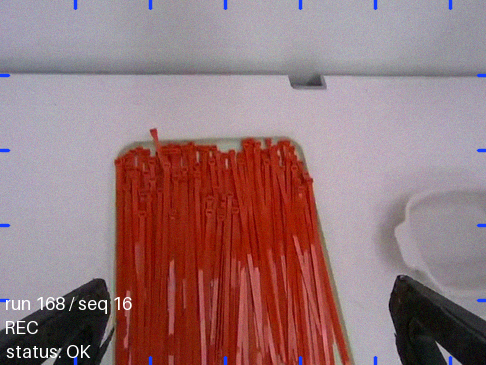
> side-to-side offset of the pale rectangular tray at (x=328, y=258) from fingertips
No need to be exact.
right: 10 cm
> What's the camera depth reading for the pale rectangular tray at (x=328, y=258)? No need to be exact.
39 cm
